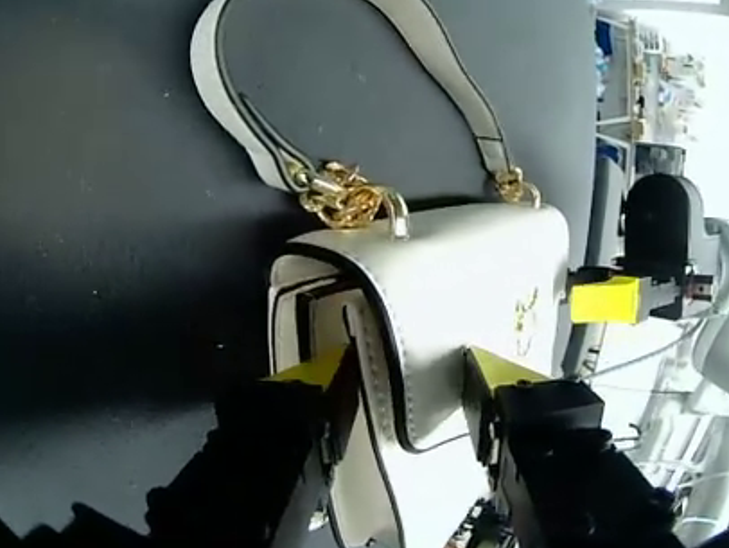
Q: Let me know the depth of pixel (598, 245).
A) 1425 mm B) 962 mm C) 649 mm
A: B)
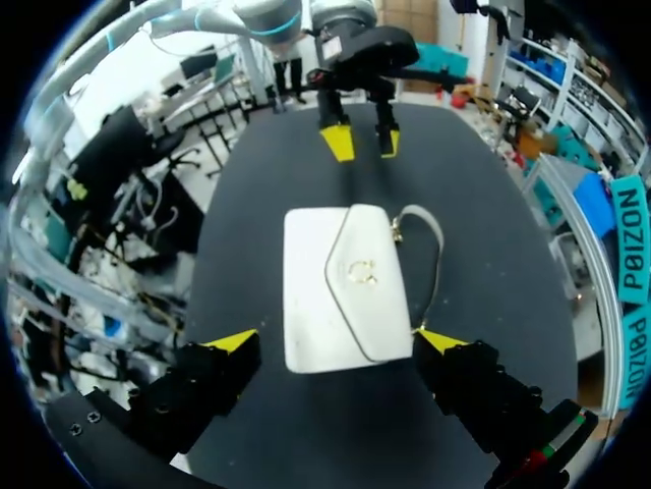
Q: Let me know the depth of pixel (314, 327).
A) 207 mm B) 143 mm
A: A)
